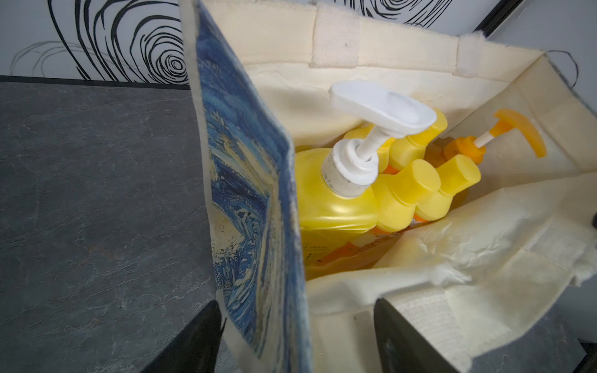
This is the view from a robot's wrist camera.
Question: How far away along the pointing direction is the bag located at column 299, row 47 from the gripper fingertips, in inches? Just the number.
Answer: 4.6

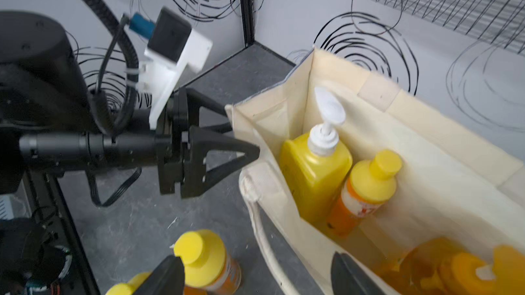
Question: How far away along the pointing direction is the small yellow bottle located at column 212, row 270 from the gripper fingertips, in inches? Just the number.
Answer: 3.3

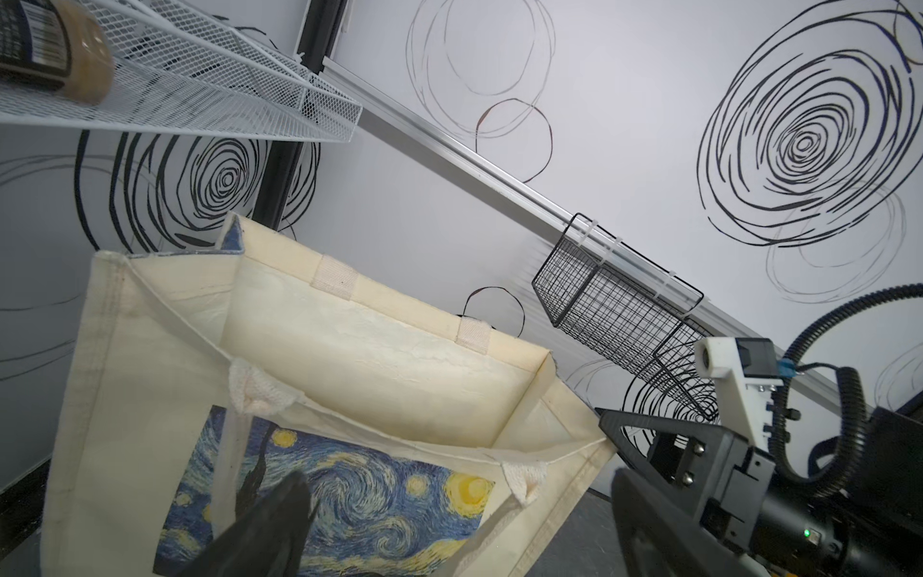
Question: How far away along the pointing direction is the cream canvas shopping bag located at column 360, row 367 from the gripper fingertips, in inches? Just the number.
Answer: 7.8

